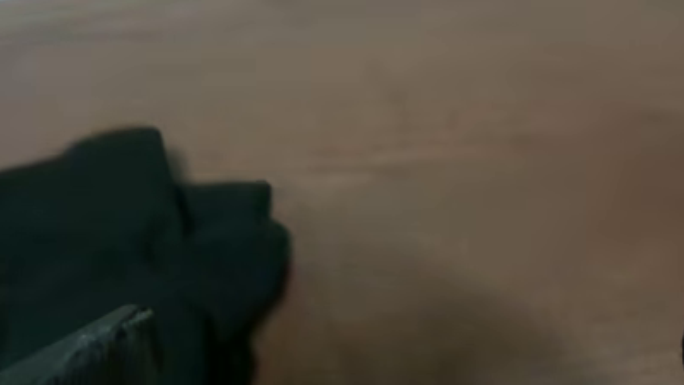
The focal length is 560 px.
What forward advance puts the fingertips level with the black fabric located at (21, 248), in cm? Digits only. 14.2
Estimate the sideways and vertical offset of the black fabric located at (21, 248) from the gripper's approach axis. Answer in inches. left 7.6, down 3.7
